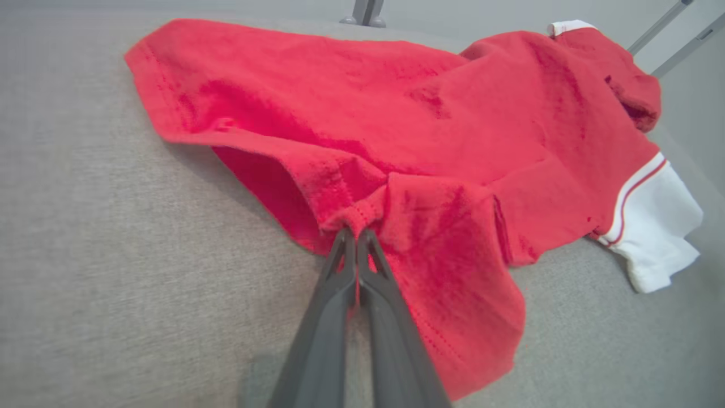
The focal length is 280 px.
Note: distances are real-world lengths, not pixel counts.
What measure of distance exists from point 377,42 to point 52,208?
0.226 metres

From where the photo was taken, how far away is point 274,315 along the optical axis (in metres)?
0.129

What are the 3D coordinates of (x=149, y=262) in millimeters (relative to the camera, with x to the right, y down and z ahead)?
(-96, 29, 125)

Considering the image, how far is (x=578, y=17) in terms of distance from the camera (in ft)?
2.464

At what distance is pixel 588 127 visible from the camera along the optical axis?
0.750 feet

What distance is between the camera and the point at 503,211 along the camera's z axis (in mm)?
177

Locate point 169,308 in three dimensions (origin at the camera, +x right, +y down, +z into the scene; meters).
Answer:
(-0.083, 0.047, 0.119)

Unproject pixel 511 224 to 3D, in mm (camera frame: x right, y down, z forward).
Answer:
(97, 16, 180)

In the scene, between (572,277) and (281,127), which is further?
(572,277)

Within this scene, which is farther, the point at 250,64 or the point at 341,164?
the point at 250,64

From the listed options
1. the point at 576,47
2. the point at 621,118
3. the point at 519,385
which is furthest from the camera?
the point at 576,47

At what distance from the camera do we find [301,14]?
0.524 metres

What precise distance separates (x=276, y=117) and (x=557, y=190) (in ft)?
0.657

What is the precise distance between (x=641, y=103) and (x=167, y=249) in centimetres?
51.4

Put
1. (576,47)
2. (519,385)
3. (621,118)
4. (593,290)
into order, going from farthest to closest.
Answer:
(576,47) → (621,118) → (593,290) → (519,385)

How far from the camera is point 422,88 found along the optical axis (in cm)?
21.1

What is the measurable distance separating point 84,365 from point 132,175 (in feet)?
0.289

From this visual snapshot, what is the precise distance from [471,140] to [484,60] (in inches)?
3.11

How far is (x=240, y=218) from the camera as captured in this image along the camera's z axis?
147mm

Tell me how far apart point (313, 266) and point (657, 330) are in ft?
0.893

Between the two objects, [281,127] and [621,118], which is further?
[621,118]

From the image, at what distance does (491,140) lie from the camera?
0.209m

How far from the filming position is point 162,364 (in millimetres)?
110
